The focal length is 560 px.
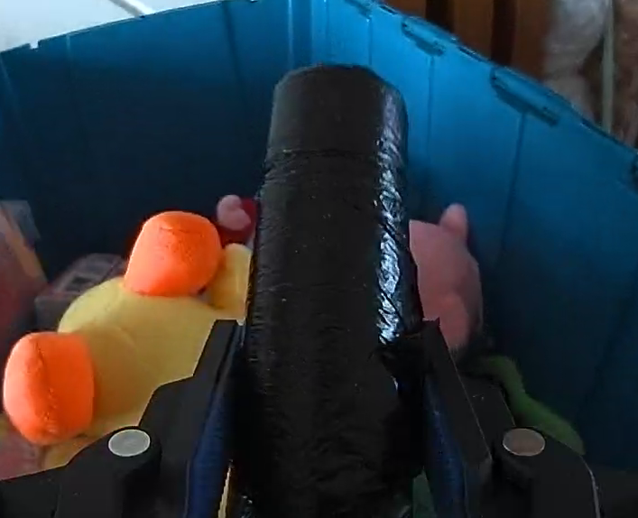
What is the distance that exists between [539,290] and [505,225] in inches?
1.82

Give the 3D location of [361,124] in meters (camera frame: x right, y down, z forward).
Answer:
(0.010, -0.033, 0.133)

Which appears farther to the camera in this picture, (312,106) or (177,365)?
(177,365)

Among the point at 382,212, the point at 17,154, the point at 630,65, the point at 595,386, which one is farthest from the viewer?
the point at 630,65

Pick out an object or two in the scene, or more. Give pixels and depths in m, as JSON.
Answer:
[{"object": "bin", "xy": [609, 279], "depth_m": 0.255}]

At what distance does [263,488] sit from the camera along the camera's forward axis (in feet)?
0.32

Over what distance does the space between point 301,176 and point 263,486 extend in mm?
69

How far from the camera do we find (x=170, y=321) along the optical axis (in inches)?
7.80

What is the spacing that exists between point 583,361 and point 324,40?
0.39 m

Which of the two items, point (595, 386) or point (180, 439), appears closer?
point (180, 439)

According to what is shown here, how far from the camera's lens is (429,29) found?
0.36m

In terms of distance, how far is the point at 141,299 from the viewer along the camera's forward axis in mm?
204

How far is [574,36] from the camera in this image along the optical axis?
36.39 inches

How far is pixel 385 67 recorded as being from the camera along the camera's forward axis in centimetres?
42.8

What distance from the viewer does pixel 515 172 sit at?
308 mm

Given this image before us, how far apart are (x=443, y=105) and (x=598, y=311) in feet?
0.58

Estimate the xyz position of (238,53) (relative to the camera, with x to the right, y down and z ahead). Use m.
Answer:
(-0.083, -0.209, 0.538)

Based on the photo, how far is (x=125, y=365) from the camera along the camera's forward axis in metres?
0.18
